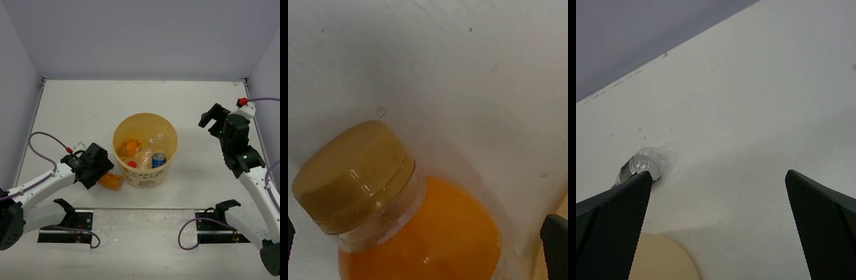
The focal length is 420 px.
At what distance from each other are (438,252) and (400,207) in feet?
0.063

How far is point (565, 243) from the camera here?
12.2cm

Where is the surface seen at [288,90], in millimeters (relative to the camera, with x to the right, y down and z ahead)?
(-48, -17, 146)

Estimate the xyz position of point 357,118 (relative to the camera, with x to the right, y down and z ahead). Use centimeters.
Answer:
(-2.6, -0.8, 15.8)

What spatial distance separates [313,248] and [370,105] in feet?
0.223

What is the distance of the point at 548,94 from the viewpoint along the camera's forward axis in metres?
0.175

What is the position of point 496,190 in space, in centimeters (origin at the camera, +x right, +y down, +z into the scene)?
(3.2, 2.3, 19.1)

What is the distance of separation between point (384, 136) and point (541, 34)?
74 millimetres

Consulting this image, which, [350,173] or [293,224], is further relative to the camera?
[293,224]

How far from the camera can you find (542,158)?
0.189 metres

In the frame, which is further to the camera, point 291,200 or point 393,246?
point 291,200

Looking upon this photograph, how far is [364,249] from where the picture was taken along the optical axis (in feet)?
0.446

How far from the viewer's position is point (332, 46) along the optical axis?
0.144 m

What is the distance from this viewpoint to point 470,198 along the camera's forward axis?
0.510 ft

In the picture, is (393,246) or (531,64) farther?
(531,64)

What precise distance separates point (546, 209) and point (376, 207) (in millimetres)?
107

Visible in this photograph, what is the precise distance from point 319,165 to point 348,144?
0.012 meters

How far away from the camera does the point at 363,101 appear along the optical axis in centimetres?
15.5

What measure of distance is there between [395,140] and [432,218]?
2.9 centimetres

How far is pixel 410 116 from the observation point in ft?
0.534

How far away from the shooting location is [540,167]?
19.2 cm
